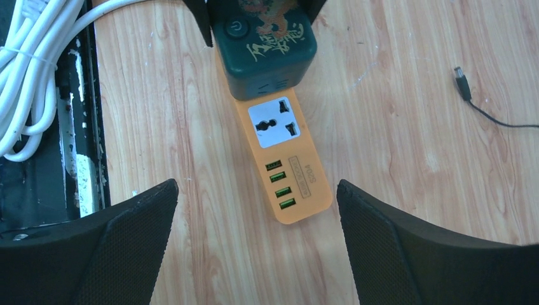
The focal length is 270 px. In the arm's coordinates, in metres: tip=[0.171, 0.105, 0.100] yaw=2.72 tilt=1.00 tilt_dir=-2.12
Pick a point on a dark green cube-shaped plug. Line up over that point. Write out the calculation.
Dark green cube-shaped plug: at (262, 33)
Spot straight below the gripper: (241, 185)
Offset right in the image ≈ 0.004 m
Offset up in the image ≈ 0.087 m
Image right, in the arm's axes = (cos(yaw), sin(yaw)) = (cos(2.72), sin(2.72)) = (-0.912, 0.409)
Image up, in the arm's axes = (-sin(yaw), cos(yaw)) = (-0.409, -0.912)
Move = offset right × image right + offset up × image up = 0.004 × (-0.912, 0.409) + 0.087 × (-0.409, -0.912) = (-0.039, -0.078) m
New position = tip + move = (0.171, 0.105) + (-0.039, -0.078) = (0.132, 0.027) m
Distance to move = √((-0.039)² + (-0.078)²) = 0.087 m
Already lined up (within 0.02 m)? 0.087 ≥ 0.02, so no
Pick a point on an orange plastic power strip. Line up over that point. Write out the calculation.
Orange plastic power strip: at (270, 115)
Spot straight below the gripper: (241, 185)
Offset right in the image ≈ 0.019 m
Offset up in the image ≈ 0.052 m
Image right, in the arm's axes = (cos(yaw), sin(yaw)) = (cos(2.72), sin(2.72)) = (-0.912, 0.409)
Image up, in the arm's axes = (-sin(yaw), cos(yaw)) = (-0.409, -0.912)
Move = offset right × image right + offset up × image up = 0.019 × (-0.912, 0.409) + 0.052 × (-0.409, -0.912) = (-0.039, -0.040) m
New position = tip + move = (0.171, 0.105) + (-0.039, -0.040) = (0.132, 0.065) m
Distance to move = √((-0.039)² + (-0.040)²) = 0.056 m
Already lined up (within 0.02 m)? 0.056 ≥ 0.02, so no
